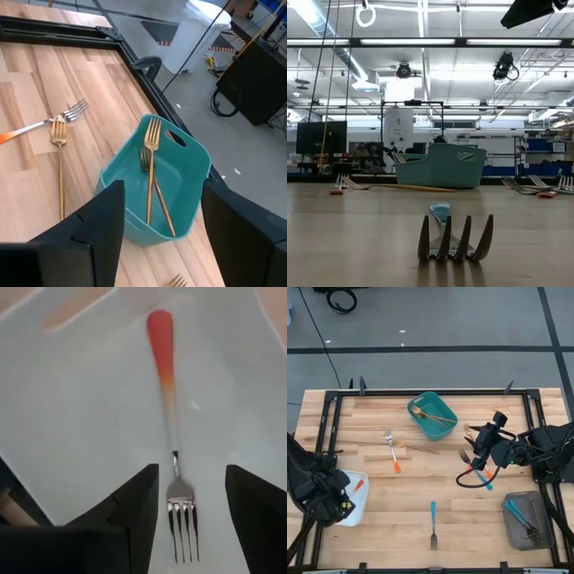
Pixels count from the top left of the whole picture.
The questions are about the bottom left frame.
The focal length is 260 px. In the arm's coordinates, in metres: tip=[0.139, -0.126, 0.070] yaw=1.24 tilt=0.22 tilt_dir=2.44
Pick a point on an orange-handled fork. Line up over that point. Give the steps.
Orange-handled fork: at (170, 406)
Going straight down, the gripper lands at: (177, 443)
Error right in the image ≈ -0.006 m
Error up in the image ≈ 0.027 m
Image right, in the arm's axes = (cos(yaw), sin(yaw)) = (cos(1.24), sin(1.24)) = (0.325, 0.946)
Image up, in the arm's axes = (-sin(yaw), cos(yaw)) = (-0.946, 0.325)
Move = error right × image right + error up × image up = -0.006 × (0.325, 0.946) + 0.027 × (-0.946, 0.325) = (-0.027, 0.003) m
New position = tip + move = (0.139, -0.126) + (-0.027, 0.003) = (0.112, -0.123) m
Distance to move = √((-0.027)² + 0.003²) = 0.027 m
Already lined up (within 0.02 m)? 0.027 ≥ 0.02, so no
